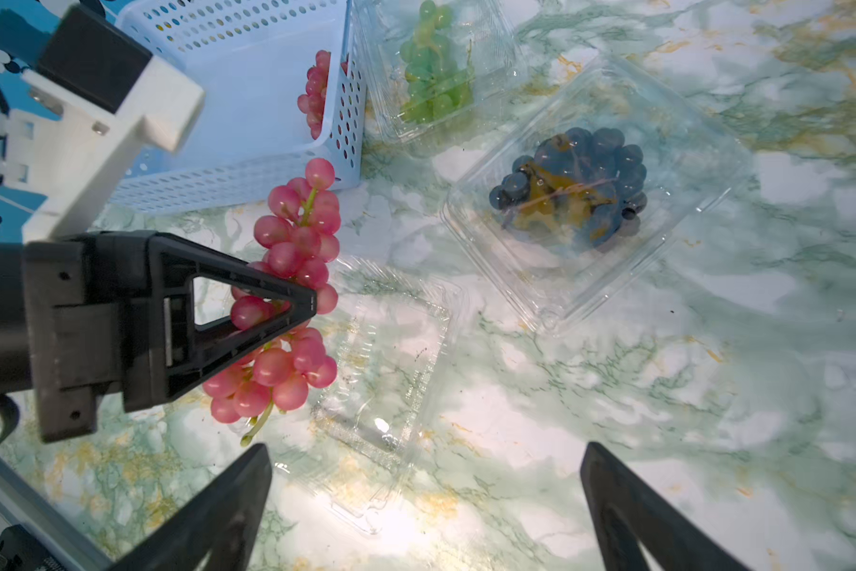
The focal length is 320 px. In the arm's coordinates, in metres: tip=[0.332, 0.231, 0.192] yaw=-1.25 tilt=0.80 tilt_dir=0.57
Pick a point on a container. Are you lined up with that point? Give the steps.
Container: at (562, 246)
Spot straight below the gripper: (472, 414)
Gap right in the picture ≈ 0.083 m
Gap up in the picture ≈ 0.128 m
Picture right, in the arm's axes = (cos(yaw), sin(yaw)) = (cos(-1.25), sin(-1.25)) = (0.315, -0.949)
Picture up, in the arm's axes = (-sin(yaw), cos(yaw)) = (0.949, 0.315)
Move = gap right · picture right + gap up · picture up = 0.083 · (0.315, -0.949) + 0.128 · (0.949, 0.315) = (0.148, -0.038) m
Target = tip + move = (0.332, 0.231) + (0.148, -0.038) = (0.480, 0.193) m
Length of the move = √(0.148² + (-0.038)²) = 0.153 m
Lined up (within 0.02 m)? 0.153 ≥ 0.02, so no
